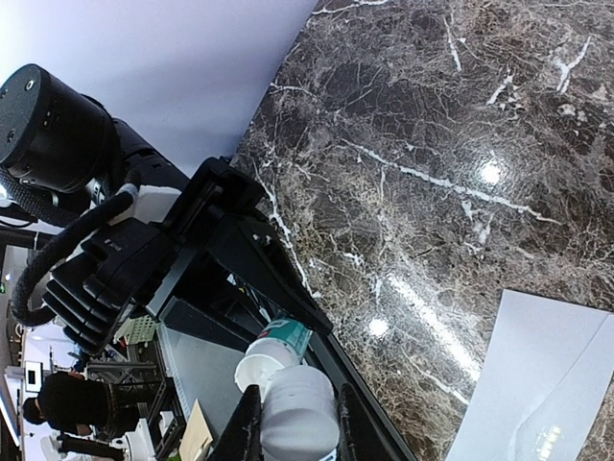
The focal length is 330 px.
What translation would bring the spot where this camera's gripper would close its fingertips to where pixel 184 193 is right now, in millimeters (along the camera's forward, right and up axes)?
(63, -57, 71)

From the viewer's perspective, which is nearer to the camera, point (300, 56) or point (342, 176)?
point (342, 176)

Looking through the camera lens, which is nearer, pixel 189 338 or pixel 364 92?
pixel 364 92

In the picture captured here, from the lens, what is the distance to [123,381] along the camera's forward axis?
2.871 m

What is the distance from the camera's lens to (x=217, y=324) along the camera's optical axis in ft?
0.523

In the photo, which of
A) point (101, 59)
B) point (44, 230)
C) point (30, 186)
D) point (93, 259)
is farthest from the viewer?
point (44, 230)

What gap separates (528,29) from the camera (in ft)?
0.740

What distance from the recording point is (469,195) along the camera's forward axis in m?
0.269

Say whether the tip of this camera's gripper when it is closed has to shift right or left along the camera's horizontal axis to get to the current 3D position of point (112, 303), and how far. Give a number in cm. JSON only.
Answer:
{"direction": "left", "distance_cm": 5.1}

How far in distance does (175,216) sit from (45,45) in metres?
0.531

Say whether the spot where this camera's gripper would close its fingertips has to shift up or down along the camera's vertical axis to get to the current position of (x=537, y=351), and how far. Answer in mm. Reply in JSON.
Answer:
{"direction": "down", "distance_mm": 41}

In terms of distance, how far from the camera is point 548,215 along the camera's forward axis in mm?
210

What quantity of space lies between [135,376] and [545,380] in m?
3.655

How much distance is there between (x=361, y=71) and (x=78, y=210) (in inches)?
14.67

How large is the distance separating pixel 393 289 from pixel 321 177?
18.2 cm

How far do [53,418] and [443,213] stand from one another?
268.1 centimetres

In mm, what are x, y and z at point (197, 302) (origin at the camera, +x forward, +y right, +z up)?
(160, -51, -36)

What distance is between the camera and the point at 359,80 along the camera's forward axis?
0.402 meters

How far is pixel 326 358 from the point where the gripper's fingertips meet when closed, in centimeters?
29.5

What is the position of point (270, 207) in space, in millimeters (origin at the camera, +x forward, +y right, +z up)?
(509, -43, 36)

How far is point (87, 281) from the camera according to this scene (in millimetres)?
77

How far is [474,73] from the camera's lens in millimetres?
273

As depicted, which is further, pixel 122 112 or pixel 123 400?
pixel 123 400

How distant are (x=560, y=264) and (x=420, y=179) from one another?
0.161 m

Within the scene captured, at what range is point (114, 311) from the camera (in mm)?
81

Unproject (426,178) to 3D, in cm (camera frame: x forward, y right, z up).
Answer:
(30.8, 12.8, 5.3)

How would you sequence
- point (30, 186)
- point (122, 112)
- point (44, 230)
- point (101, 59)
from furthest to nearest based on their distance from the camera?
1. point (44, 230)
2. point (122, 112)
3. point (101, 59)
4. point (30, 186)
